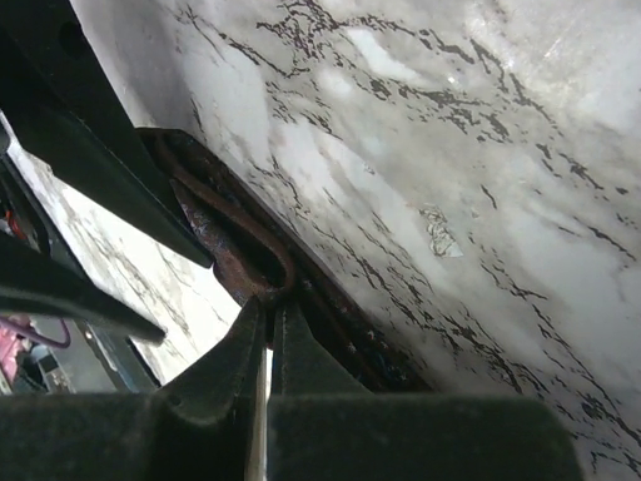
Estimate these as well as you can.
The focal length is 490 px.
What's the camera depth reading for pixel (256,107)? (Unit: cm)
13.0 cm
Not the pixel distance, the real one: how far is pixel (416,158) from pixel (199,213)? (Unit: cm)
7.8 cm
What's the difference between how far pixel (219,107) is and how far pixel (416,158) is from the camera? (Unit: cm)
4.4 cm
